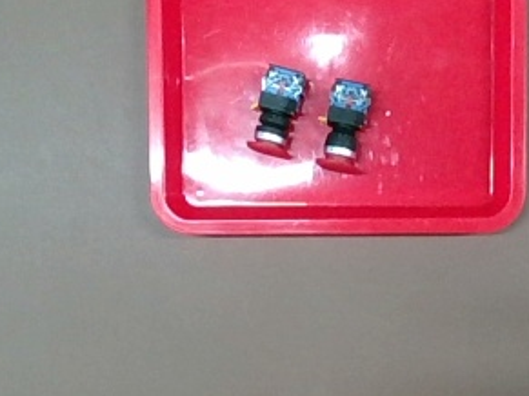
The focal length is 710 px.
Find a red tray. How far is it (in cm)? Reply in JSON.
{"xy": [415, 13], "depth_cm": 64.2}
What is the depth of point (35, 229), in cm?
65.6
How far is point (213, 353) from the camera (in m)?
0.660
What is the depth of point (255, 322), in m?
0.659
